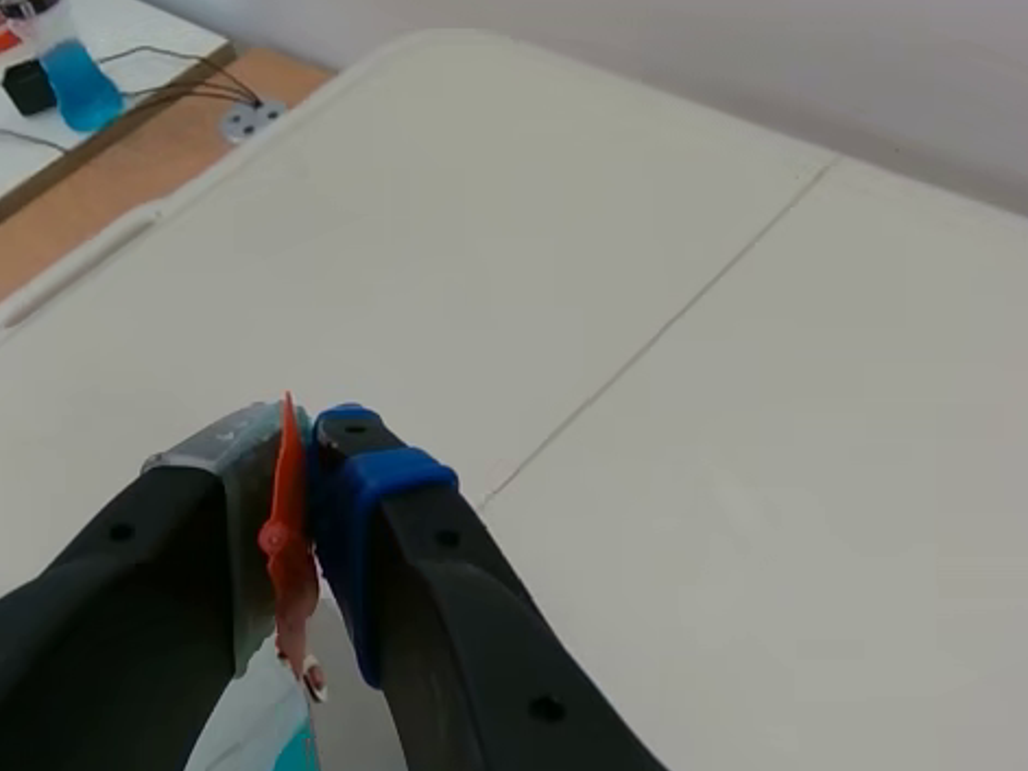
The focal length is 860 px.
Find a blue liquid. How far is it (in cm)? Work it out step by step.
Position in the image: (90, 101)
Opposite edges: (56, 104), (99, 70)
Size in pixels = √((99 − 56)² + (104 − 70)²) = 55 px
Real size ≈ 6.0 cm
Distance = focal length × real size / size in pixels = 860 × 6.0 / 55 = 93.8 cm
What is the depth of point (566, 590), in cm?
30.0
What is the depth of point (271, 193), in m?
0.461
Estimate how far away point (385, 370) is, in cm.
37.5
